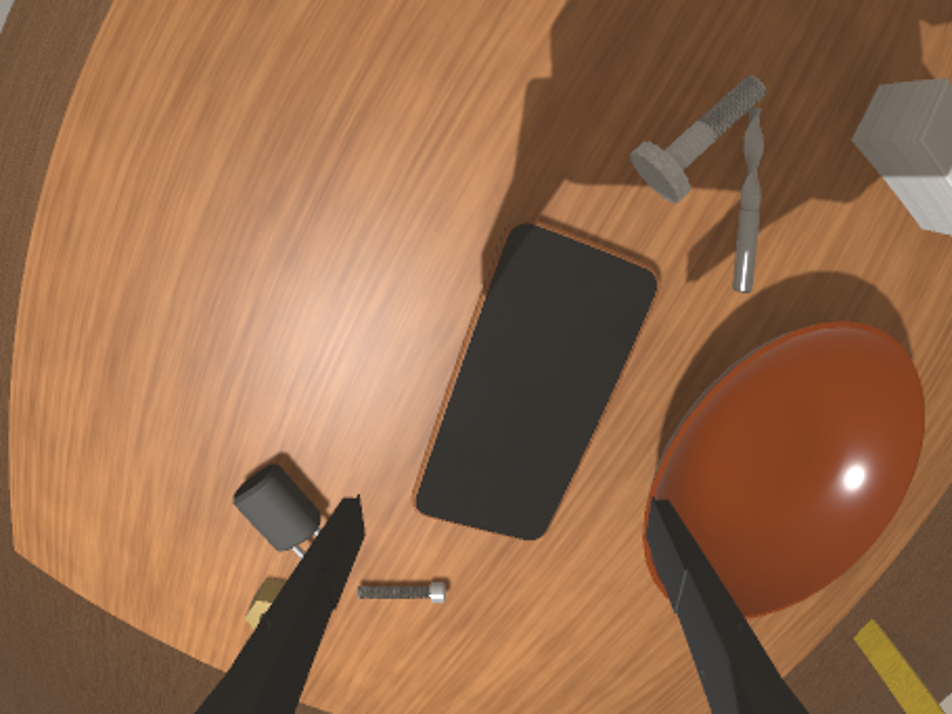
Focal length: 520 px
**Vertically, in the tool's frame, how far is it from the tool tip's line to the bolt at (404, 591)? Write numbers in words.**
Down: one hundred thirty-one millimetres

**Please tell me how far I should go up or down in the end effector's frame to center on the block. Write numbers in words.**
Up: one hundred sixteen millimetres

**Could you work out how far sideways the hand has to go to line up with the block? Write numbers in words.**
Right: one hundred ninety-five millimetres

